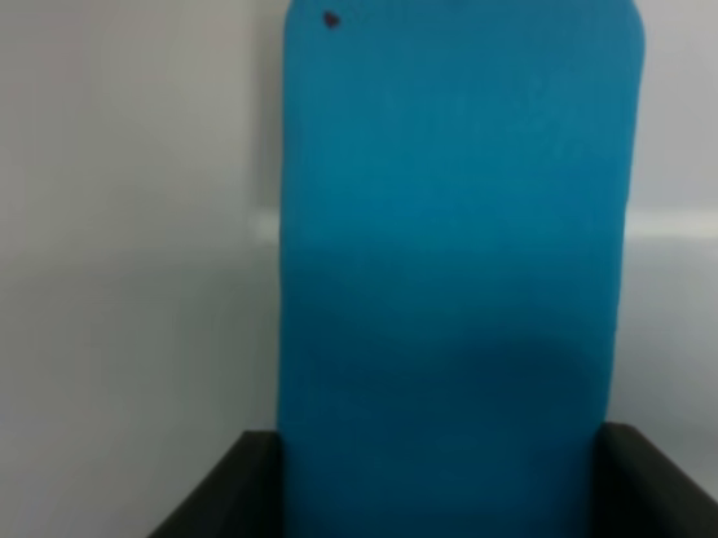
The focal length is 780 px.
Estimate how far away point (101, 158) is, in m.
0.125
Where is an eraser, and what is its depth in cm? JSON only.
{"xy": [454, 299], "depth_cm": 10.8}
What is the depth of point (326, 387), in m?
0.110
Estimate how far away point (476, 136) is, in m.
0.106
